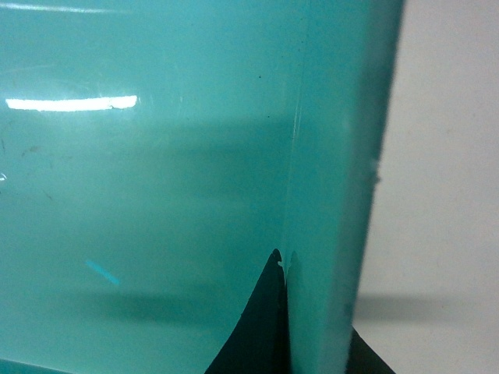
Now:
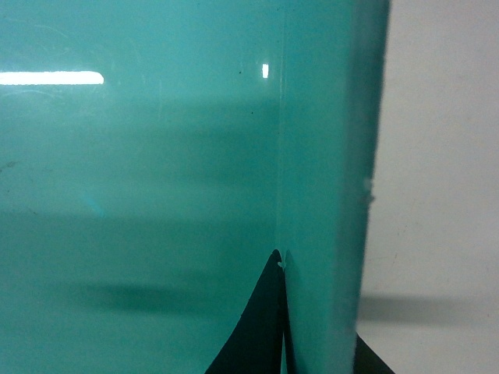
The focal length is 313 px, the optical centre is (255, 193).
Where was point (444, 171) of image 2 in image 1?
[398, 186]
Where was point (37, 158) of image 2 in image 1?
[45, 180]
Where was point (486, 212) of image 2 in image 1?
[436, 220]
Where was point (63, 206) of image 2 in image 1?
[67, 222]
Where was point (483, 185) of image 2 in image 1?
[431, 196]
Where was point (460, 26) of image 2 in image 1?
[401, 65]
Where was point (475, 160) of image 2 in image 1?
[423, 175]
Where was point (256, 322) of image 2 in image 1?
on the gripper
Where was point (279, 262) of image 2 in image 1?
on the gripper
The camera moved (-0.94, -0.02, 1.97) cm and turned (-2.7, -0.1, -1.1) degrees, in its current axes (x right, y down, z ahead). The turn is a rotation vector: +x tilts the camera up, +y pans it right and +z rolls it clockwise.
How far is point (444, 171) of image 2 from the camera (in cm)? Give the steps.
Match in image 1: (398, 186)
Lens distortion: small
With the camera's turn undone = (398, 186) rotated by (2.7, 0.1, 1.1) degrees = (399, 174)
Parallax in x = 399 - 444 = -45 px
Pixels from centre = 399 - 255 = 144 px
Depth = (focal length * move right - pixels from centre * move ahead) / parallax = (313 * (-0.94) - 144 * 1.97) / (-45) = (-294.22 - 283.68) / (-45) = -577.9 / (-45) = 12.8 cm
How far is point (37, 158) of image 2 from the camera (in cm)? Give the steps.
Match in image 1: (45, 180)
Lens distortion: small
With the camera's turn undone = (45, 180) rotated by (2.7, 0.1, 1.1) degrees = (46, 161)
Parallax in x = 46 - 37 = 9 px, too small to triangulate
Depth ≈ 14.3 cm
